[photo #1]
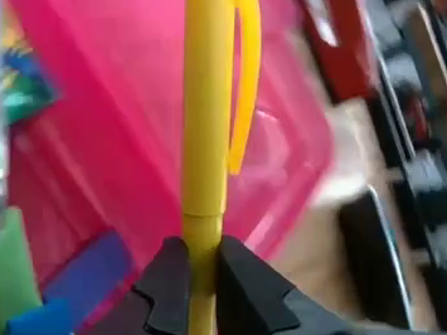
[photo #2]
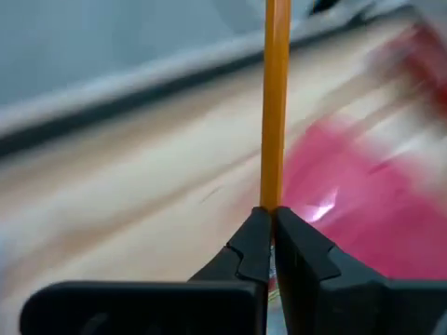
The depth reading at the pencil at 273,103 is 94 mm.
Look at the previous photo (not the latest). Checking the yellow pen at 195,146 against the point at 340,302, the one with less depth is the yellow pen at 195,146.
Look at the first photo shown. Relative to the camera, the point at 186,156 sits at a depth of 92 mm.
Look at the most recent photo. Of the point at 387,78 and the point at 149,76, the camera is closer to the point at 149,76.
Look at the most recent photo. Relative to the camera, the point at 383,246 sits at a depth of 295 mm.
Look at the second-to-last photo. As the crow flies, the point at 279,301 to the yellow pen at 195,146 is 37 mm.
